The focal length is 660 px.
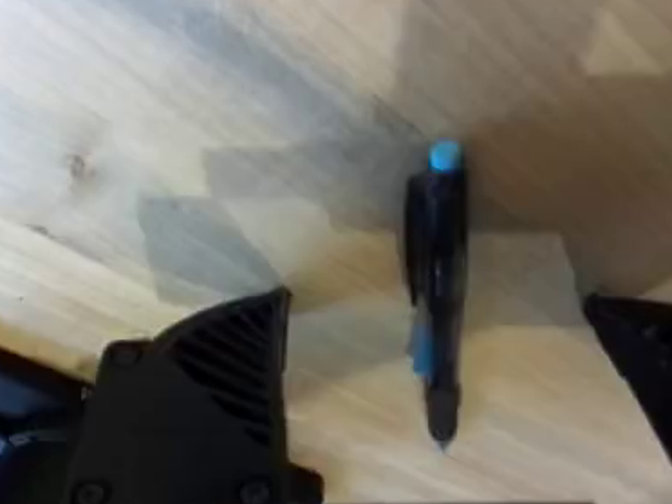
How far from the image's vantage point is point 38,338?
0.210 meters

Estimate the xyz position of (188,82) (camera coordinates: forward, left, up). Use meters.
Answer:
(0.151, 0.034, 0.039)

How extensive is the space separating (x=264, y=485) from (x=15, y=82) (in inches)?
4.19

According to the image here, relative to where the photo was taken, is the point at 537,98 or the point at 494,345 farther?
the point at 494,345

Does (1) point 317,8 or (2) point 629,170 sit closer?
(1) point 317,8

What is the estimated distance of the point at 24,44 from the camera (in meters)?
0.143

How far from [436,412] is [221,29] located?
0.148 meters

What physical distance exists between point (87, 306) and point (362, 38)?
117mm

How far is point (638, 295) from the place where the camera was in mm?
203

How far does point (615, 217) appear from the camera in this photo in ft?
0.599

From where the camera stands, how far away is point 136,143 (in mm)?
161

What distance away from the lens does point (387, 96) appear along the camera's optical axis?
156mm

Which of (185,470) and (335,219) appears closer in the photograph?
(185,470)

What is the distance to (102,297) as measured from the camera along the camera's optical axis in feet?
0.649

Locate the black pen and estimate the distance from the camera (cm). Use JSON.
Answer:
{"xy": [438, 293], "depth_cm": 18.2}

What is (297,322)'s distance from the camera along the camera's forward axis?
0.680 ft

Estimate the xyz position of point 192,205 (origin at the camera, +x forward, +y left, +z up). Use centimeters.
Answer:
(17.5, 3.9, 1.3)

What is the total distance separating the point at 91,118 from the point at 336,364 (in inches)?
4.45
